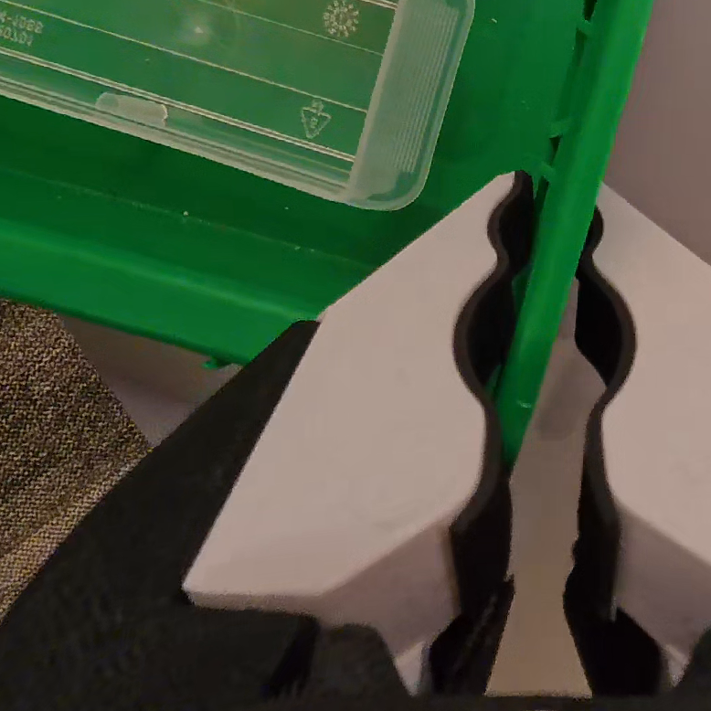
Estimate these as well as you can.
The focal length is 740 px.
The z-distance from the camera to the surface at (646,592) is 7.0 cm.
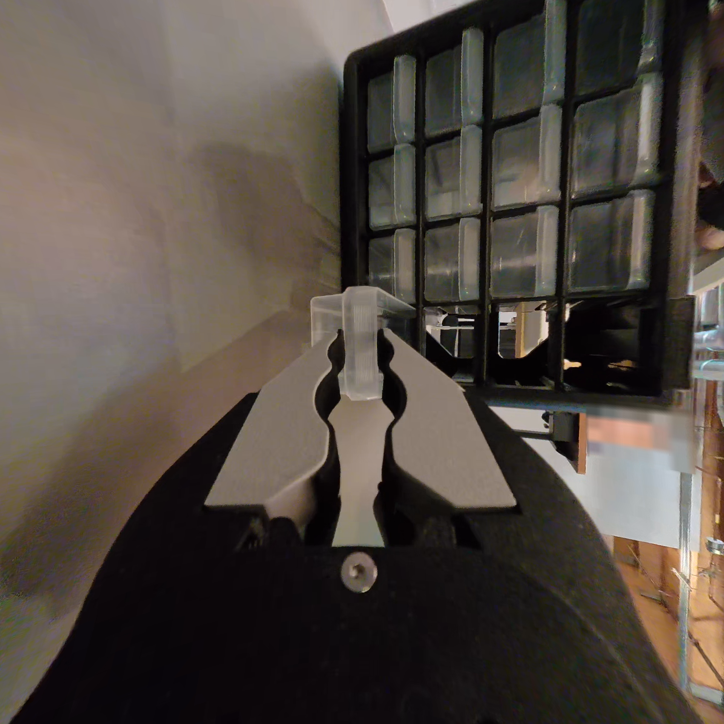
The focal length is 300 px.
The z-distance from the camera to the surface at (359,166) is 23.5 cm.
